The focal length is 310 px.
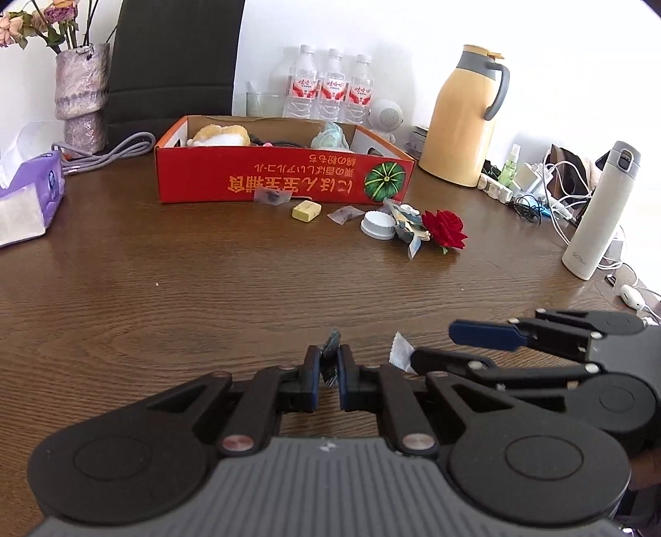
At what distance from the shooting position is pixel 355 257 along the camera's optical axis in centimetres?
29.9

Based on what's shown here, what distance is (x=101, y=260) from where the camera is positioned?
230mm

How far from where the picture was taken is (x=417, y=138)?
2.270 feet

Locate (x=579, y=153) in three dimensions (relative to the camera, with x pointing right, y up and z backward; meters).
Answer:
(1.013, 0.501, -0.864)

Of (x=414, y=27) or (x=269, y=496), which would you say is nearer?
(x=269, y=496)

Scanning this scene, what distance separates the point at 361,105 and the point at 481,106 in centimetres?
25.6

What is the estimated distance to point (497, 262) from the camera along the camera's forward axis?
13.74 inches

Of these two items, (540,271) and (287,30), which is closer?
(540,271)

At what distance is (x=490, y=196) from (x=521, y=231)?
0.15 metres

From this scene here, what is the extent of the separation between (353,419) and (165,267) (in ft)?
0.63

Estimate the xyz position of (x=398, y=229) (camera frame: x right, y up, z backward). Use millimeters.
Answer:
(74, 51, -319)

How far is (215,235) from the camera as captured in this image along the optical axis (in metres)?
0.29

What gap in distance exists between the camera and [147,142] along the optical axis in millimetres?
449

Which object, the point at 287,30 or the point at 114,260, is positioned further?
the point at 287,30

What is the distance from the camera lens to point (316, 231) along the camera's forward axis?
32.4cm

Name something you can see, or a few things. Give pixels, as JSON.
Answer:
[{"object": "dark packet", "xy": [331, 351]}]

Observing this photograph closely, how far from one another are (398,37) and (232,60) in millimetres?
398

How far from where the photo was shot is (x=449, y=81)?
50.6 cm
